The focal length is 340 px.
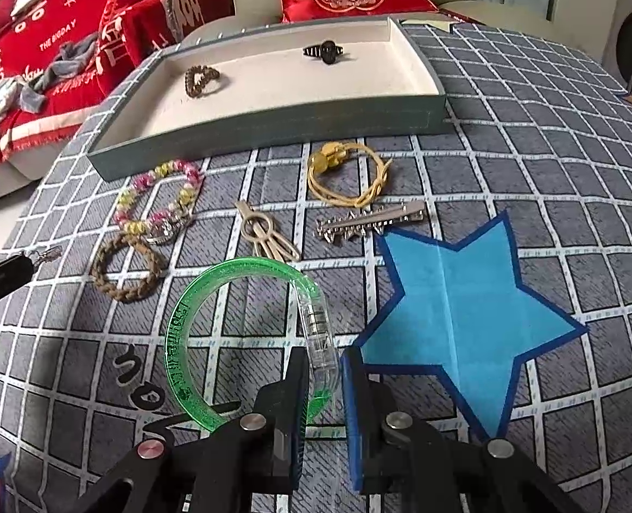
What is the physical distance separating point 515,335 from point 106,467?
226mm

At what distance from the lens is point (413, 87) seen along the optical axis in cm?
27.0

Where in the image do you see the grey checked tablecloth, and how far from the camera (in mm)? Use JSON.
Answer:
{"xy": [576, 174], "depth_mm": 194}

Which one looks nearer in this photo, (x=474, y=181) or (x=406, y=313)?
(x=406, y=313)

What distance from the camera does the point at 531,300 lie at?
5.88 inches

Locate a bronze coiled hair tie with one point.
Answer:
(202, 79)

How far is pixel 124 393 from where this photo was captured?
0.150 m

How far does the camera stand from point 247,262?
14.4 centimetres

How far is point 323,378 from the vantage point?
0.414 ft

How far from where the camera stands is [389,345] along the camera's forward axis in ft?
0.490

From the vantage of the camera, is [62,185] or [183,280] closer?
[183,280]

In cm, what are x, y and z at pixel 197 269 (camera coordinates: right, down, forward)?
(-6.9, 0.7, 18.8)

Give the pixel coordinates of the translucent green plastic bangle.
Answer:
(244, 338)

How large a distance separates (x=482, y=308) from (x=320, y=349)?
8.6cm

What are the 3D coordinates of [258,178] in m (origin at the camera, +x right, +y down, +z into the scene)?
(-0.040, -0.054, 0.223)

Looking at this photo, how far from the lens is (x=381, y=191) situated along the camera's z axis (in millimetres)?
202

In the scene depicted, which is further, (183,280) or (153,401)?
(183,280)

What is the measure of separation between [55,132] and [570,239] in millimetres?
1402

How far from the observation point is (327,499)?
11.3 centimetres

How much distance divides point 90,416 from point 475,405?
0.670 feet
